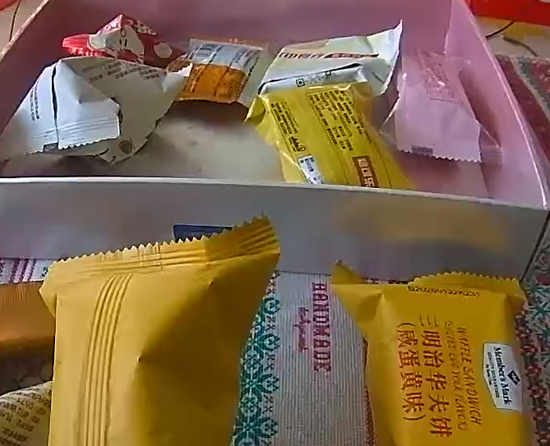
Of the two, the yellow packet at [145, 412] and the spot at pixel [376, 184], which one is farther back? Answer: The spot at pixel [376, 184].
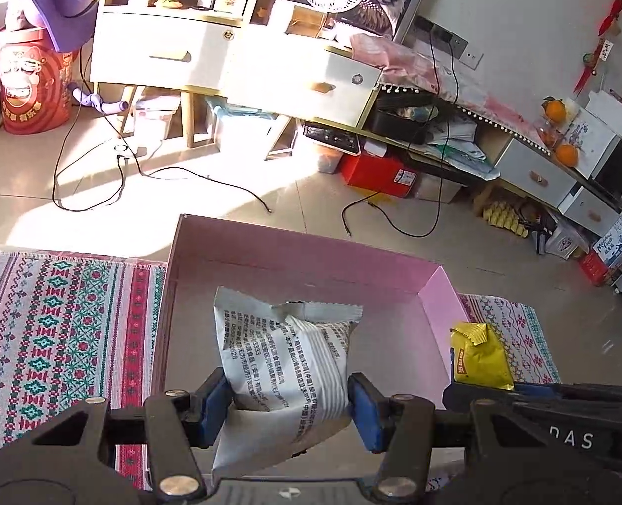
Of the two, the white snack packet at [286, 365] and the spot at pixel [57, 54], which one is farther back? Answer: The spot at pixel [57, 54].
